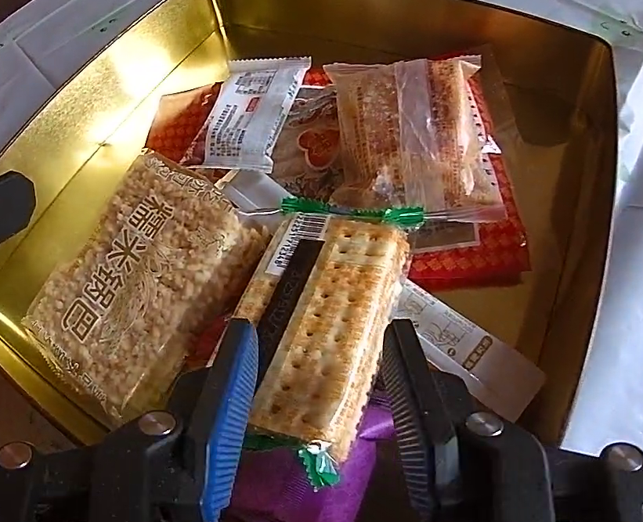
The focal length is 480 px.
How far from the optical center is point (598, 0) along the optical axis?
1.002 ft

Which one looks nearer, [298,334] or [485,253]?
[298,334]

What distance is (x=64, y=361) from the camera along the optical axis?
17.8cm

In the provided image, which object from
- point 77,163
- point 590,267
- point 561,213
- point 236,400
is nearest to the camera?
point 236,400

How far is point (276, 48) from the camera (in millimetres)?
304

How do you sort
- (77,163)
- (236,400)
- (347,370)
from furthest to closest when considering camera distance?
(77,163) > (347,370) > (236,400)

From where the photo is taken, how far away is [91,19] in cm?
37.5

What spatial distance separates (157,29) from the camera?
27.4 centimetres

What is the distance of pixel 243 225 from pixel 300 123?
0.08 meters

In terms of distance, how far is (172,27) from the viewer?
284 millimetres

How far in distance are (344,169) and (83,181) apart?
16.0 cm

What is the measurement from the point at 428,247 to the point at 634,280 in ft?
0.34

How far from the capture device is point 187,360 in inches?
7.05

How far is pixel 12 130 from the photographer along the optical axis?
30.1cm

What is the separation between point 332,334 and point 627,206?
179mm

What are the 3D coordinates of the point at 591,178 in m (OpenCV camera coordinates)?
(0.132, -0.037, 0.206)

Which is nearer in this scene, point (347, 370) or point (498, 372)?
point (347, 370)

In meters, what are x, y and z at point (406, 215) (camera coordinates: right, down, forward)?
(0.032, -0.017, 0.181)

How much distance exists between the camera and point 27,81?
333mm

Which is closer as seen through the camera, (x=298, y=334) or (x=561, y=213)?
(x=298, y=334)

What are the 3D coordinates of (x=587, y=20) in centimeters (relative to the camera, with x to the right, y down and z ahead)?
(20.5, -17.7, 29.2)

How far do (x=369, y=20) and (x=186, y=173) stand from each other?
0.16 metres
